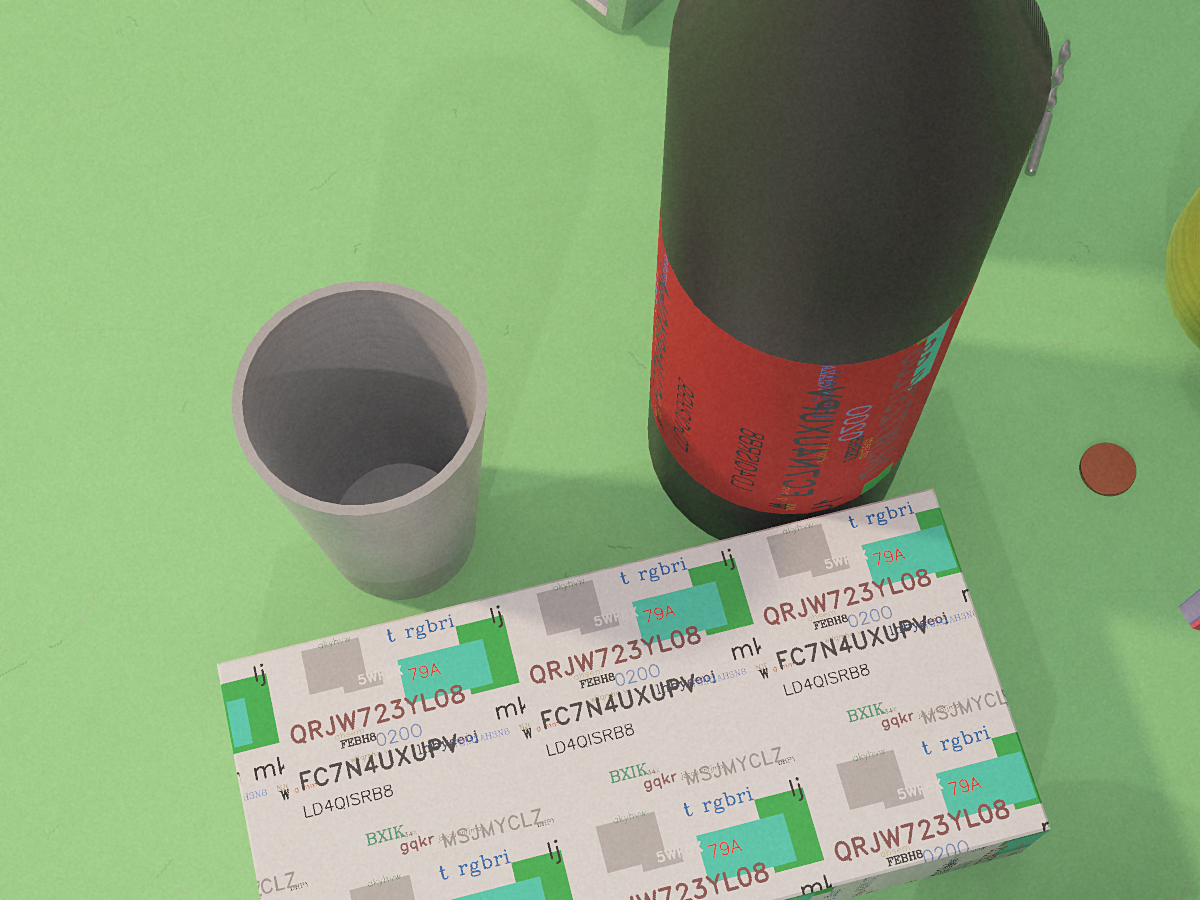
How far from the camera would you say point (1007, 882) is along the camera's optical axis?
1.915 ft

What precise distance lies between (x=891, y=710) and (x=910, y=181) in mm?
210

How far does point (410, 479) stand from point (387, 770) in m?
0.12

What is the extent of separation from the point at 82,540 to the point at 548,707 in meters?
0.18

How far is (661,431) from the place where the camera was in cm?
59.4

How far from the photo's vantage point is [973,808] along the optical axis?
548 millimetres

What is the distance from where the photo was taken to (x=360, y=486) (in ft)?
2.06

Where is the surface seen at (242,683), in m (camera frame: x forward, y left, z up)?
(0.563, 0.109, -0.071)

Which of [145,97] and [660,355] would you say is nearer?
[660,355]

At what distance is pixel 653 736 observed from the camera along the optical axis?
55.6 cm

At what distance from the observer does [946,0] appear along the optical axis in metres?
0.38

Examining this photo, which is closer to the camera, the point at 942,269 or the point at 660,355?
the point at 942,269

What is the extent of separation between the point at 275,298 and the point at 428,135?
0.280ft

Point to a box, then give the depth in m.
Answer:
[648, 731], 0.557 m

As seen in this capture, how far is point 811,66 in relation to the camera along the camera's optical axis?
0.39 m

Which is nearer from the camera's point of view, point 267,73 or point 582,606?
point 582,606

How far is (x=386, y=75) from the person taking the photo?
694 millimetres

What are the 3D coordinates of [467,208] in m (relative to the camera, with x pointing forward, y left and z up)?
(0.673, 0.048, 0.088)
